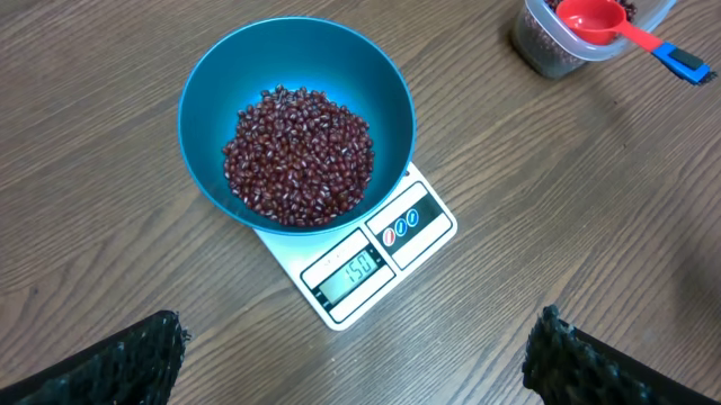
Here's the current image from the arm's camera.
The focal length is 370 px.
depth of the spot at pixel (373, 375)
[m]
0.321
Say the depth of the spot at pixel (699, 127). [m]
0.426
From where this photo was taken, how far away is the spot at pixel (655, 44) (m)?
0.335
Estimate, in the real 3D scene, the distance from the spot at pixel (430, 113) to the spot at pixel (566, 50). [m]
0.139
How far is the spot at pixel (430, 113) from where the picture was taken (m)?
0.388
The spot at pixel (566, 50) or the spot at pixel (607, 387): which one is farther away from the camera?
spot at pixel (566, 50)
